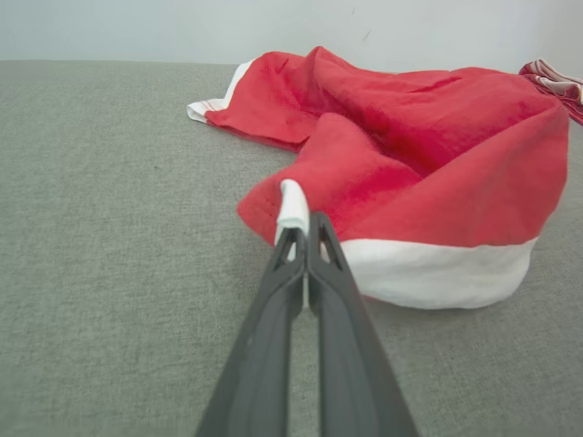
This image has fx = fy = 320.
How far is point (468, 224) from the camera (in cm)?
13.3
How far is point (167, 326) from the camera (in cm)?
14.3
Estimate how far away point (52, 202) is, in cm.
17.6
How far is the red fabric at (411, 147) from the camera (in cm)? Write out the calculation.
True span ≈ 17.4 cm
Endpoints: (271, 145), (566, 150)
Span in pixels = √((566 - 271)² + (150 - 145)²) = 295 px
Depth = focal length × true span / span in pixels = 320 × 17.4 / 295 = 18.9 cm
